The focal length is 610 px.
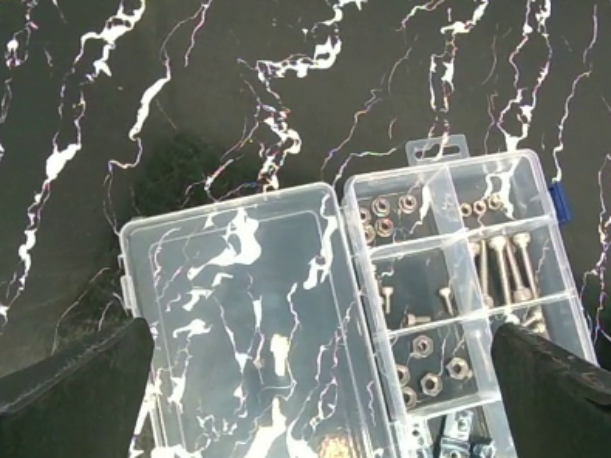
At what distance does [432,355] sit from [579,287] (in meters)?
0.122

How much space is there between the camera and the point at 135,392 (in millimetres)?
140

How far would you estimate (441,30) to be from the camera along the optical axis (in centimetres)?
45.5

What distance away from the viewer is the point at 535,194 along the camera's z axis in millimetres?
396

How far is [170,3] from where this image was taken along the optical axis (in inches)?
16.85

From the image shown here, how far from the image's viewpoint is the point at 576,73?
1.517ft

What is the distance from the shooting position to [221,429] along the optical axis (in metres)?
0.361

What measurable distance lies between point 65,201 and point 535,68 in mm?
350

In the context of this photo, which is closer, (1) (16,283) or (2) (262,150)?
(1) (16,283)

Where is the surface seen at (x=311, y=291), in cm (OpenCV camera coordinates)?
(0.4, 4.1, 39.0)

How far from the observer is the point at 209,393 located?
0.365 m

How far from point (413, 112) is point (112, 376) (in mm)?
350

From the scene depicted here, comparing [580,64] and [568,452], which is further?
[580,64]

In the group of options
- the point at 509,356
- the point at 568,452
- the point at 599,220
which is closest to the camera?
the point at 568,452

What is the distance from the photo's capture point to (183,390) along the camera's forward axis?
0.364 meters

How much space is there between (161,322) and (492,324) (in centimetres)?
21.7

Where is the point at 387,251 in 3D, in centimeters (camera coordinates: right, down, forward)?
(5.3, 1.5, 38.7)

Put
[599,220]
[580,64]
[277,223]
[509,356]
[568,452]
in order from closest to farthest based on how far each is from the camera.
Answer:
[568,452], [509,356], [277,223], [599,220], [580,64]

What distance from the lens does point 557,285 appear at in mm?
385

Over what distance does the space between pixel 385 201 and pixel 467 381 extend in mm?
131

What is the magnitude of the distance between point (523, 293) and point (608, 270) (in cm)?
7.6

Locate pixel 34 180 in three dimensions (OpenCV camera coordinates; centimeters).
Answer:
(-16.9, -3.0, 38.4)

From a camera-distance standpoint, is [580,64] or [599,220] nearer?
[599,220]
